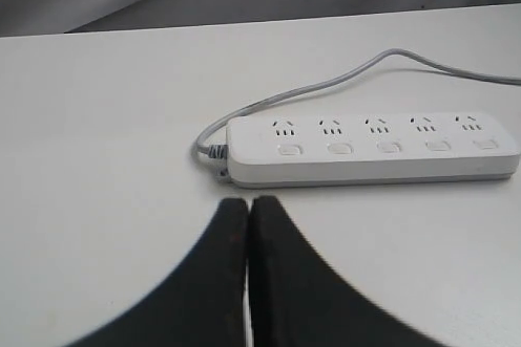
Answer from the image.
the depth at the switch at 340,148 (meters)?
0.424 m
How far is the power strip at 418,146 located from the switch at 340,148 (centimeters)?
6.7 cm
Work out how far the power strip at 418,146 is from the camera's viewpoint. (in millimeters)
433 mm
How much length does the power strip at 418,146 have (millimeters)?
245 mm
